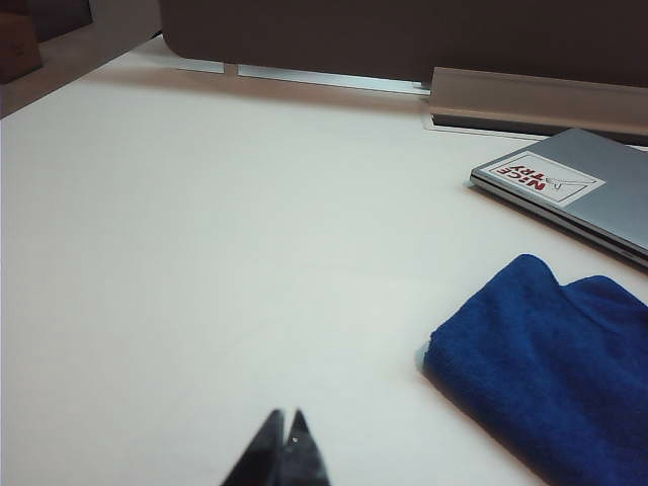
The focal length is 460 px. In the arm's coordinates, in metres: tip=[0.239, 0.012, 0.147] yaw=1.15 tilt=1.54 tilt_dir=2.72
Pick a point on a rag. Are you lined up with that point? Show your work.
Rag: pixel (562, 359)
Spot straight below the gripper: below the image
Gap right in the image: about 0.147 m
Gap up in the image: about 0.135 m
Image right, in the arm's axes = (cos(yaw), sin(yaw)) = (cos(1.15), sin(1.15)) = (0.408, 0.913)
Image up, in the arm's axes = (-sin(yaw), cos(yaw)) = (-0.913, 0.408)
Move = gap right * image right + gap up * image up = 0.147 * (0.408, 0.913) + 0.135 * (-0.913, 0.408) = (-0.063, 0.189) m
New position = tip + move = (0.239, 0.012) + (-0.063, 0.189) = (0.176, 0.201) m
Distance to move = sqrt((-0.063)^2 + 0.189^2) = 0.199 m
Lined up (within 0.02 m)? 0.199 >= 0.02, so no
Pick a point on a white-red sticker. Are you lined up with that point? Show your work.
White-red sticker: pixel (546, 179)
Spot straight below the gripper: below the image
Gap right in the image: about 0.225 m
Gap up in the image: about 0.374 m
Image right, in the arm's axes = (cos(yaw), sin(yaw)) = (cos(1.15), sin(1.15)) = (0.408, 0.913)
Image up, in the arm's axes = (-sin(yaw), cos(yaw)) = (-0.913, 0.408)
Move = gap right * image right + gap up * image up = 0.225 * (0.408, 0.913) + 0.374 * (-0.913, 0.408) = (-0.250, 0.358) m
New position = tip + move = (0.239, 0.012) + (-0.250, 0.358) = (-0.011, 0.370) m
Distance to move = sqrt((-0.250)^2 + 0.358^2) = 0.437 m
Lined up (within 0.02 m)? 0.437 >= 0.02, so no
